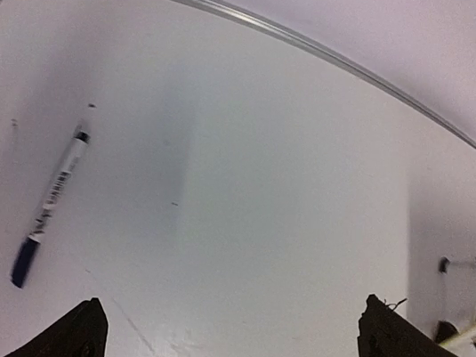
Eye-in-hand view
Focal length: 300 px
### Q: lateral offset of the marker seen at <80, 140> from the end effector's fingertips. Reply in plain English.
Maybe 13.9 cm left.

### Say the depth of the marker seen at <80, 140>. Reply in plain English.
Close to 24.7 cm.

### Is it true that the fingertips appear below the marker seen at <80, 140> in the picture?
Yes.

